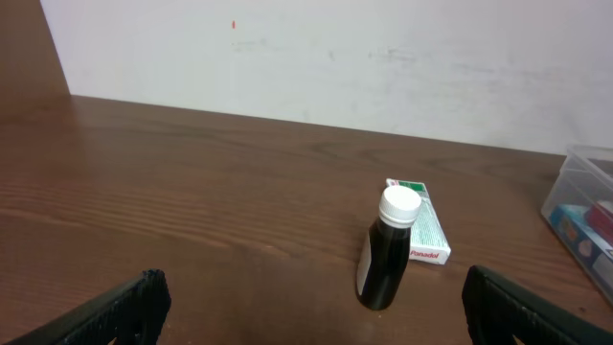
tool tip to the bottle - 17cm.
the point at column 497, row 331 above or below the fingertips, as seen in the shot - Below.
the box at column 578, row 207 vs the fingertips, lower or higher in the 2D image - Higher.
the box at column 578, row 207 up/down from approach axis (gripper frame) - 13cm down.
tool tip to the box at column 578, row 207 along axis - 24cm.
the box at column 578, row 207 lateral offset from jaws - 32cm right.
